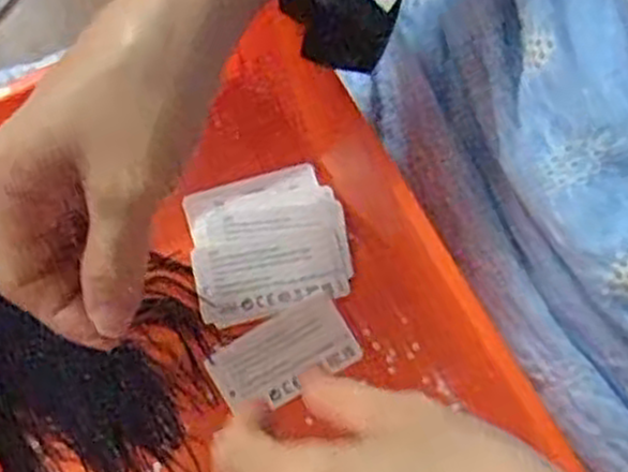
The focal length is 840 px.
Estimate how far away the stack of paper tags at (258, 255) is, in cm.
39.0
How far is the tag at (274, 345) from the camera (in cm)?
38.1
